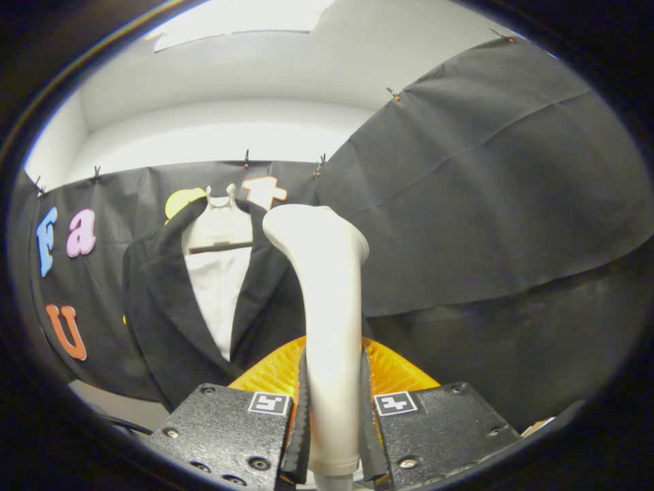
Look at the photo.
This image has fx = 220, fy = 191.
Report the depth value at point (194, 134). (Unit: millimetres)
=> 768 millimetres
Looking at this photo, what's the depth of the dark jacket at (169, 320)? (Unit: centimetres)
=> 21 centimetres
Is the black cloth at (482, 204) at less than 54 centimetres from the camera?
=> Yep
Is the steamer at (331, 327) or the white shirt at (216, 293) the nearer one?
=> The steamer
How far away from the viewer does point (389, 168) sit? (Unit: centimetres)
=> 59 centimetres
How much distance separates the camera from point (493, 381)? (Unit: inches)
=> 12 inches
